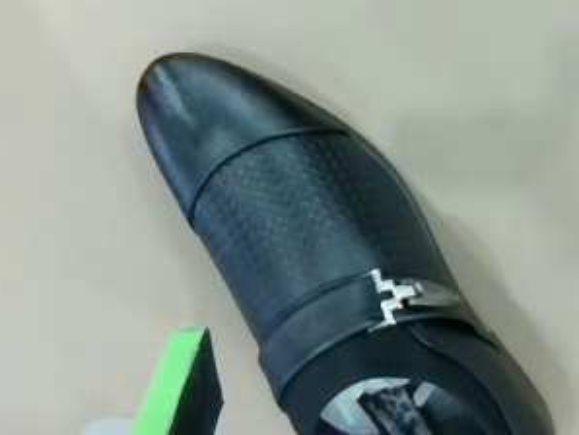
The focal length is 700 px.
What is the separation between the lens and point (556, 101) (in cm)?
29.9

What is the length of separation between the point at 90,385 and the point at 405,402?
0.650 feet

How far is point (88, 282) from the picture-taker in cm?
39.4

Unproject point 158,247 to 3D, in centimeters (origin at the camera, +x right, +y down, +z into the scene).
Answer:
(-7.1, 1.7, 37.5)

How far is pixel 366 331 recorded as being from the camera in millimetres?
258

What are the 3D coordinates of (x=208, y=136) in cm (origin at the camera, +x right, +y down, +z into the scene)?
(-3.6, -3.5, 31.1)

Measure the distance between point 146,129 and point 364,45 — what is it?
11.1cm

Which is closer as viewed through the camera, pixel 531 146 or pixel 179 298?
pixel 531 146

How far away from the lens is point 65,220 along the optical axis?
1.282 feet

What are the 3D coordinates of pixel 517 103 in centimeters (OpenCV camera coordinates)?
(10.4, -5.1, 30.5)

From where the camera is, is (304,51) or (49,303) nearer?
(304,51)

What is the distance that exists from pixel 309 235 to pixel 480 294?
9.9 centimetres

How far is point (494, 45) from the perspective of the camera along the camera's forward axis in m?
0.302

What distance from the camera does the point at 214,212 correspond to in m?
0.309

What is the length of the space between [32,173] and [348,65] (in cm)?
19.7

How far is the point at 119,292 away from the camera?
38.8cm

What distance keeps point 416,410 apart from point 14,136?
0.881ft

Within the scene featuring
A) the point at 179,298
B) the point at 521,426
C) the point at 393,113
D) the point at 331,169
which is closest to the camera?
the point at 521,426

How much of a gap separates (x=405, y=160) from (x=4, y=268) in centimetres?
25.4

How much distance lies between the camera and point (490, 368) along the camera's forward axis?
271mm

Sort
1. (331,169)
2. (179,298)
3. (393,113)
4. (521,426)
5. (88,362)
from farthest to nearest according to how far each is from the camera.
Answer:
(88,362)
(179,298)
(393,113)
(331,169)
(521,426)

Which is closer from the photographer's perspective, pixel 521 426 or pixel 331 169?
pixel 521 426

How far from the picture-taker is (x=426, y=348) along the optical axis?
25.6cm
